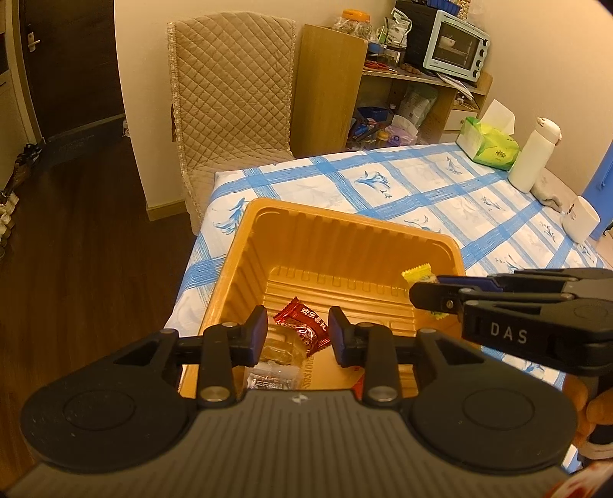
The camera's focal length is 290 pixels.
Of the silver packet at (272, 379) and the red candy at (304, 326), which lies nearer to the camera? The silver packet, it seems.
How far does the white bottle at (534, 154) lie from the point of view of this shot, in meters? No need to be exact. I'd say 0.45 m.
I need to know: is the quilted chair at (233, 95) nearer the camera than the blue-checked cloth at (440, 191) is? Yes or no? no
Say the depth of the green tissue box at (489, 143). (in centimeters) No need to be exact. Around 52 cm.
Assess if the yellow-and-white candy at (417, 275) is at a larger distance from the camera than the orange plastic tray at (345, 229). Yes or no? no
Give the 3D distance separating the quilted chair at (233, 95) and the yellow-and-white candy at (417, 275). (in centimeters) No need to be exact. About 89 cm.
